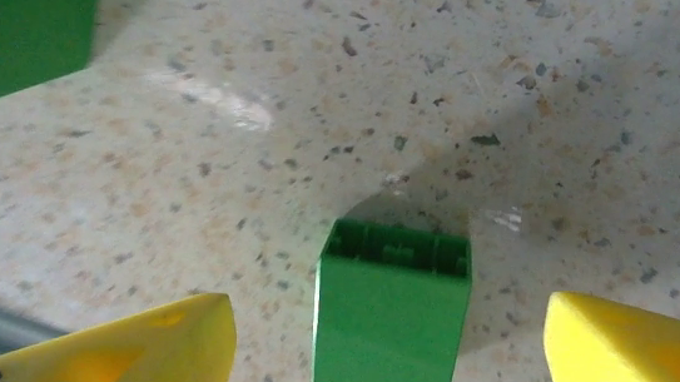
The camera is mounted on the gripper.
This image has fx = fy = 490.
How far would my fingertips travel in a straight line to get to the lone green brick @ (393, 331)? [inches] Around 0.5 in.
